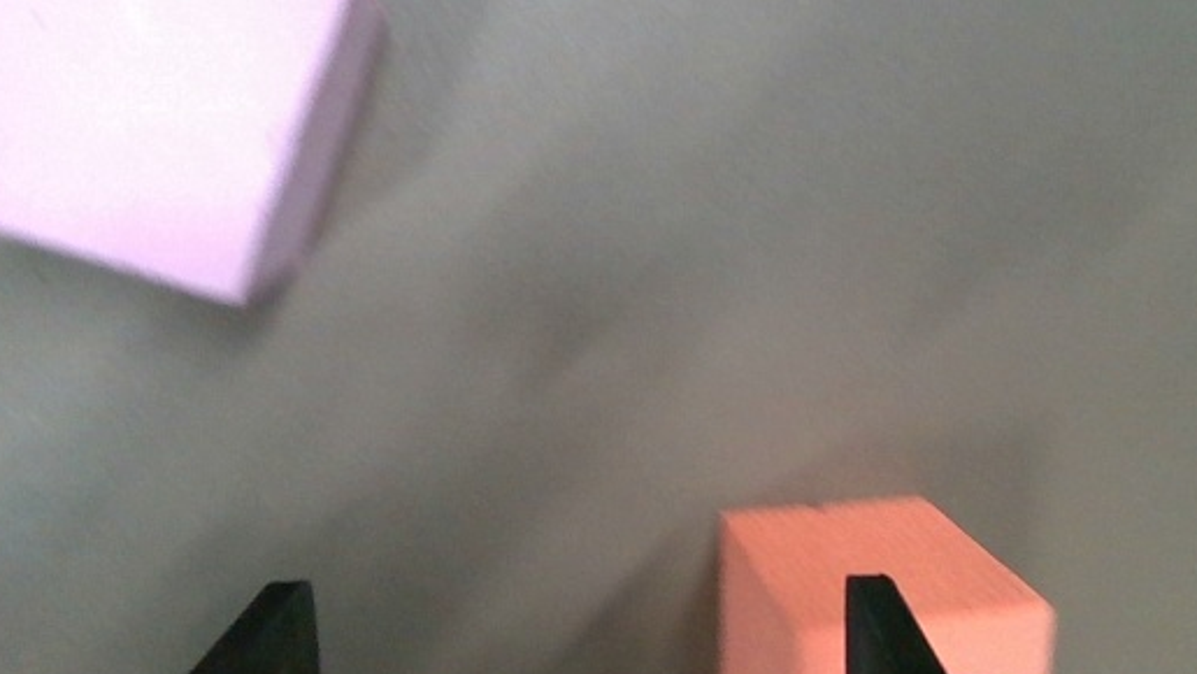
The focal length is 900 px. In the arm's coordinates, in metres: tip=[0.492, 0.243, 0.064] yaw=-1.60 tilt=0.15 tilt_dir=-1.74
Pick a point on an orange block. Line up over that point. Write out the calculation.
Orange block: at (789, 558)
Where the gripper would land: (557, 455)
Error right in the image ≈ 0.055 m
Error up in the image ≈ -0.021 m
Image right, in the arm's axes = (cos(yaw), sin(yaw)) = (cos(-1.60), sin(-1.60)) = (-0.029, -1.000)
Image up, in the arm's axes = (-sin(yaw), cos(yaw)) = (1.000, -0.029)
Move = error right × image right + error up × image up = 0.055 × (-0.029, -1.000) + (-0.021) × (1.000, -0.029) = (-0.023, -0.054) m
Target = tip + move = (0.492, 0.243) + (-0.023, -0.054) = (0.469, 0.189) m
Length of the move = √((-0.023)² + (-0.054)²) = 0.059 m
Lined up before moving (within 0.02 m)? 0.059 ≥ 0.02, so no
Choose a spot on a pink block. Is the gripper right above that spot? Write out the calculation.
Pink block: at (133, 82)
Where the gripper would land: (557, 455)
Error right in the image ≈ -0.073 m
Error up in the image ≈ 0.092 m
Image right, in the arm's axes = (cos(yaw), sin(yaw)) = (cos(-1.60), sin(-1.60)) = (-0.029, -1.000)
Image up, in the arm's axes = (-sin(yaw), cos(yaw)) = (1.000, -0.029)
Move = error right × image right + error up × image up = -0.073 × (-0.029, -1.000) + 0.092 × (1.000, -0.029) = (0.094, 0.070) m
Target = tip + move = (0.492, 0.243) + (0.094, 0.070) = (0.586, 0.313) m
Length of the move = √(0.094² + 0.070²) = 0.117 m
Lined up (within 0.02 m)? 0.117 ≥ 0.02, so no
